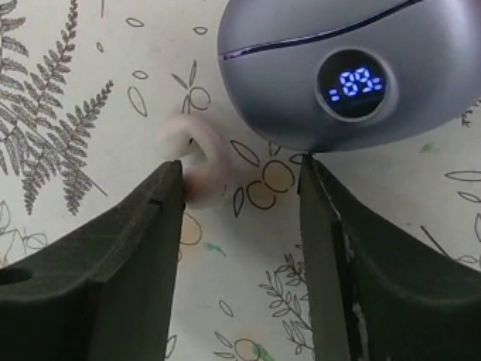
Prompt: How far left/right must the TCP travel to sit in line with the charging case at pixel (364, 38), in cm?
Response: right 2.5 centimetres

